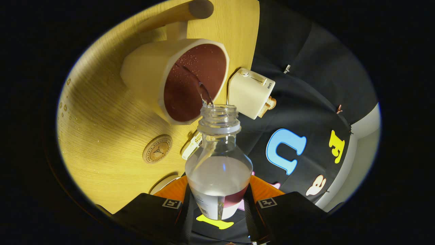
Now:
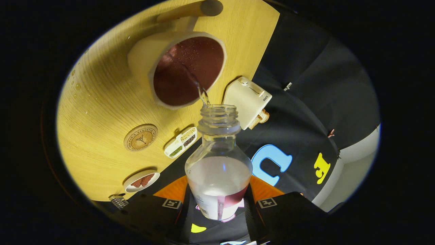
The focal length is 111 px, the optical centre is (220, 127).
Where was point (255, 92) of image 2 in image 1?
[258, 81]
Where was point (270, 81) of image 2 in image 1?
[269, 67]
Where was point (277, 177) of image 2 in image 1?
[295, 160]
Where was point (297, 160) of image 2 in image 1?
[311, 140]
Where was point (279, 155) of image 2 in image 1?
[293, 138]
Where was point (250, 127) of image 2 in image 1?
[260, 115]
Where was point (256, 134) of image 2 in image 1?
[267, 120]
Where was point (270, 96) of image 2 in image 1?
[273, 82]
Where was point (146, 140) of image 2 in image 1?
[163, 150]
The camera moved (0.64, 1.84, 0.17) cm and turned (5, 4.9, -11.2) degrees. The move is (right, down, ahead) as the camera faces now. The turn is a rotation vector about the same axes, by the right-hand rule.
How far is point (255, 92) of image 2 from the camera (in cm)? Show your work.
In image 1: (258, 81)
Lens distortion: too large to triangulate
Depth by eye ≈ 37.7 cm
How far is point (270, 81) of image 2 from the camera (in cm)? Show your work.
In image 1: (269, 67)
Lens distortion: too large to triangulate
Depth by eye ≈ 97.6 cm
